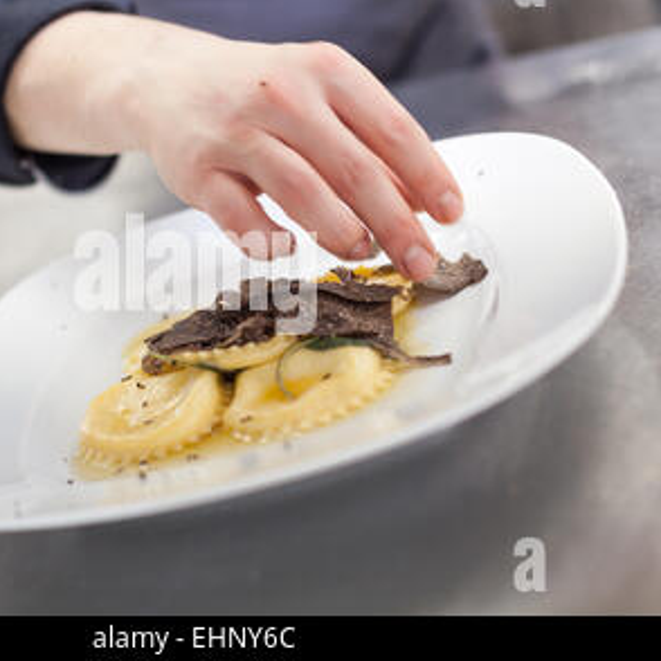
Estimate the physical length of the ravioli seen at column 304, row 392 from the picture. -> Roughly 0.063 m.
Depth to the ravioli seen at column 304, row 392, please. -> Roughly 0.592 m.
